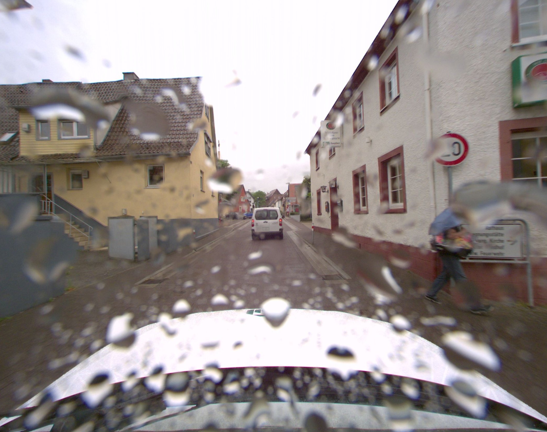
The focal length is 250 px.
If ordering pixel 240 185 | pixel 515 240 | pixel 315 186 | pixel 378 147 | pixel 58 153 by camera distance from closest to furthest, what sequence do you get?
pixel 515 240, pixel 378 147, pixel 58 153, pixel 315 186, pixel 240 185

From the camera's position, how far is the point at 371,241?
8.13m

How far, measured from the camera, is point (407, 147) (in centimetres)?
589

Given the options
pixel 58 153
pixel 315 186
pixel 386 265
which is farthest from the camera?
pixel 315 186

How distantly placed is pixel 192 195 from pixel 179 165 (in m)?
1.61

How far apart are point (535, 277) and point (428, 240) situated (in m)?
2.03

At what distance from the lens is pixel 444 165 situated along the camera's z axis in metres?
4.64

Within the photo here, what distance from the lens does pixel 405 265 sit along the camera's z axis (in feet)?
20.3

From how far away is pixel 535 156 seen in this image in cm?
469

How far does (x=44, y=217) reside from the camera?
14.4 ft

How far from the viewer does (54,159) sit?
10701 mm

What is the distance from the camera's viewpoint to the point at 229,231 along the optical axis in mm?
19821

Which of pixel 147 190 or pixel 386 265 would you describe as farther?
pixel 147 190

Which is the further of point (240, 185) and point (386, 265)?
point (240, 185)

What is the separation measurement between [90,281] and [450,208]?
7785 mm

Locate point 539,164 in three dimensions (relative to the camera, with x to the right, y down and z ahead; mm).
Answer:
(4335, -826, 4270)

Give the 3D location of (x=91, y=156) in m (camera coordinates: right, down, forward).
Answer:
(-8.81, -2.86, 11.87)

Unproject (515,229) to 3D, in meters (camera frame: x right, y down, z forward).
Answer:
(4.16, 0.22, 4.50)

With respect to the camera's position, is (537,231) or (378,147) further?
(378,147)

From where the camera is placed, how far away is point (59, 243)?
4.87 metres

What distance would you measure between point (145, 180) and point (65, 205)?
418cm

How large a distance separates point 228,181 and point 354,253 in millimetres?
29341

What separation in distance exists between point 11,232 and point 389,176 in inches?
325
